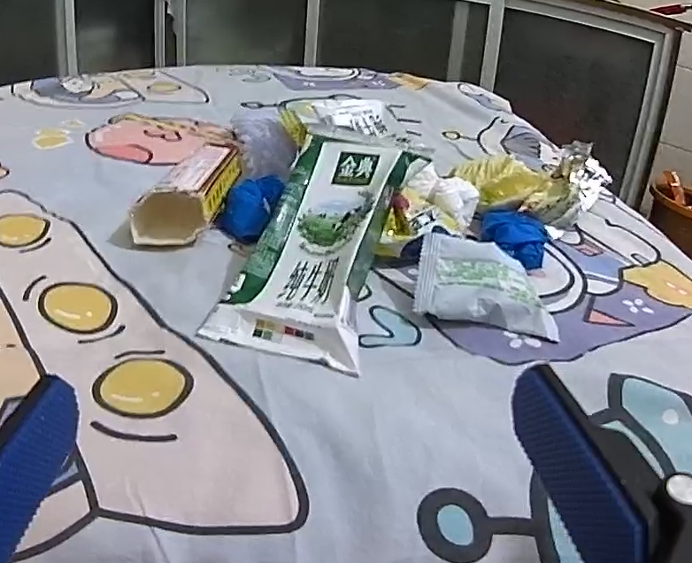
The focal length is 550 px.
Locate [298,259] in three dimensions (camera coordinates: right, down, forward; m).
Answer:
(-0.027, -0.012, 0.307)

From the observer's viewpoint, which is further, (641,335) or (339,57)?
(339,57)

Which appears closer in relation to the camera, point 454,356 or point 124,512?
point 124,512

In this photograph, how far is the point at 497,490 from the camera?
20.8 centimetres

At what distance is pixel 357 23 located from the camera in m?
1.499

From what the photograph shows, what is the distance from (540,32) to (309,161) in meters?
1.246

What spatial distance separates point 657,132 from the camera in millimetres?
1251

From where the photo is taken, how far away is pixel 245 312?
0.282m

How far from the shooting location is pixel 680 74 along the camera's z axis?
1584 millimetres

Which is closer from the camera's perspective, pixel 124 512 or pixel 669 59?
pixel 124 512

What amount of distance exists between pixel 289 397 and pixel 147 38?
2.011 metres

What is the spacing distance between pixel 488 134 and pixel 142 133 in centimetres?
40.6

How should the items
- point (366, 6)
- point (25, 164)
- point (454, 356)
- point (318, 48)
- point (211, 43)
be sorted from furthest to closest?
point (211, 43) → point (318, 48) → point (366, 6) → point (25, 164) → point (454, 356)

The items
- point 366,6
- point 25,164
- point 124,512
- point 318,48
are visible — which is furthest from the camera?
point 318,48

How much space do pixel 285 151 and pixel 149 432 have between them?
26.9 cm

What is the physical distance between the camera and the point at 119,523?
0.584 ft

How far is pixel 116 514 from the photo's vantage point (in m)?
0.181

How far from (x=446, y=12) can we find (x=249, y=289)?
135.0cm

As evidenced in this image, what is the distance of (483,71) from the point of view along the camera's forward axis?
1.402m

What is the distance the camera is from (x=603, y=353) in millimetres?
292

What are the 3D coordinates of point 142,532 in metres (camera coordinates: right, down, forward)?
(-0.073, 0.096, 0.177)

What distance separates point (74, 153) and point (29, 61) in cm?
133.3

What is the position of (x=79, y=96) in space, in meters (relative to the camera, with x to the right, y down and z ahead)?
(-0.348, -0.237, 0.620)
